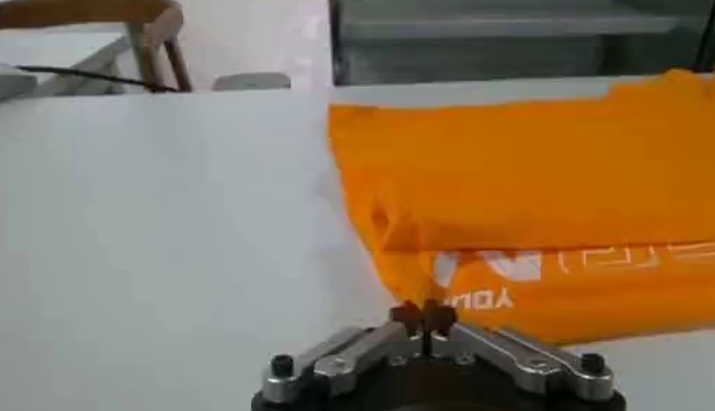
* **lens-to-surface at (524, 279) distance (inches):** 9
* **relative depth the surface at (434, 0) wrt the surface at (363, 29) (inches):** 8
* **the surface at (434, 0) / the surface at (524, 279) distance (inches):** 50
* **the surface at (291, 115) camera depth (inches):** 18
* **distance the surface at (291, 115) to the surface at (619, 30) (inches):** 44
* **farther object (the surface at (619, 30) | the surface at (115, 38)):** surface at (619, 30)
* **the surface at (43, 230) z distance from camera (inches):** 12
